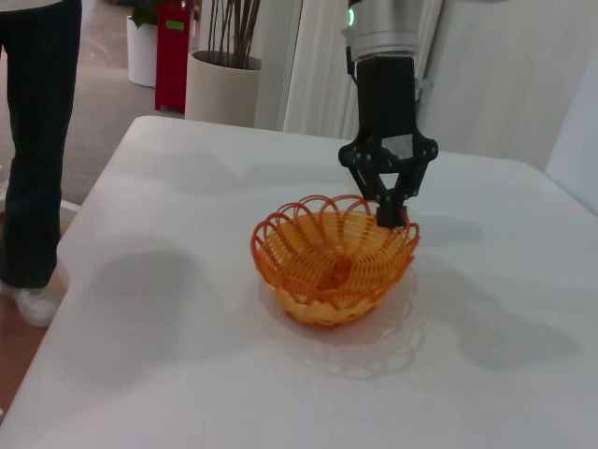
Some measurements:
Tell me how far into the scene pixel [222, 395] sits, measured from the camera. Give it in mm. 342
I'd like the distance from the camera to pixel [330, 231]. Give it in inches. 19.4
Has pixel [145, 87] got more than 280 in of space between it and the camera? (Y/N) N.
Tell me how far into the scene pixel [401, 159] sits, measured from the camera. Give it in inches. 18.0
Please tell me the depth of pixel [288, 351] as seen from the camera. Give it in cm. 38.7
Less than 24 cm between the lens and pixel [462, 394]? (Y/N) N.
